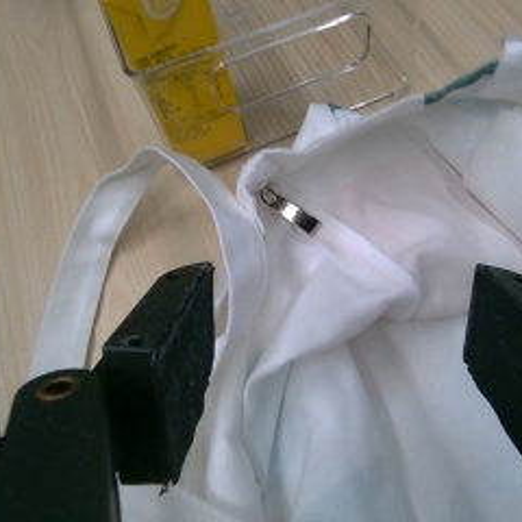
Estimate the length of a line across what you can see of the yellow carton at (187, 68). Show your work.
Actual size ~ 3.8 cm
Opposite edges: (141, 87), (218, 56)
Size in pixels = sqrt((218 - 141)**2 + (87 - 56)**2) = 83 px
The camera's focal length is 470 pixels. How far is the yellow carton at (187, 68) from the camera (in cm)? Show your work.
Distance = focal length * actual size / size in pixels = 470 * 3.8 / 83 = 21.5 cm
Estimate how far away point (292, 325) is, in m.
0.194
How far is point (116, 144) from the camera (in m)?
0.299
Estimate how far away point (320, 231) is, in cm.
23.0
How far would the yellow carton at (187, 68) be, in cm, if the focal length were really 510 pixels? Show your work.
Distance = focal length * actual size / size in pixels = 510 * 3.8 / 83 = 23.3 cm
